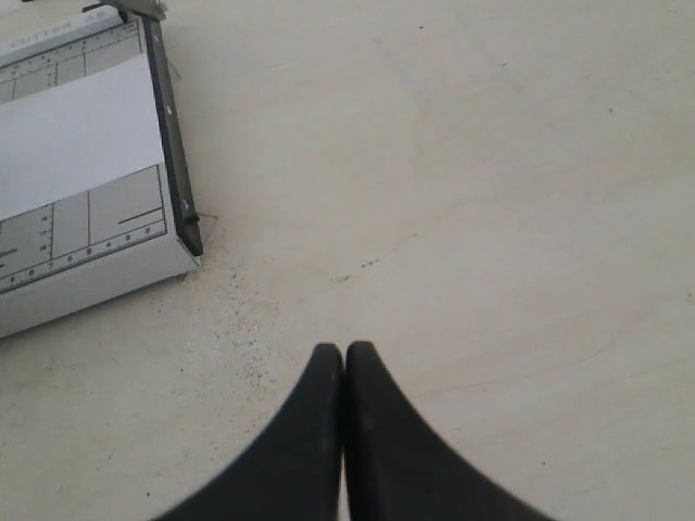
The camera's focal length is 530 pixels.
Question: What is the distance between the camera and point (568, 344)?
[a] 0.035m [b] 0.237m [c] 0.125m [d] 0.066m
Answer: [b]

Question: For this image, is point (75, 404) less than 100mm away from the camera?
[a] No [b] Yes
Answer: [a]

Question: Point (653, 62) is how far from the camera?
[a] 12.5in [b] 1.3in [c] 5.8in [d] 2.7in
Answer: [a]

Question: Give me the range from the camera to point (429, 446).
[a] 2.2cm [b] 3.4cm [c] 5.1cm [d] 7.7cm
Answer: [d]

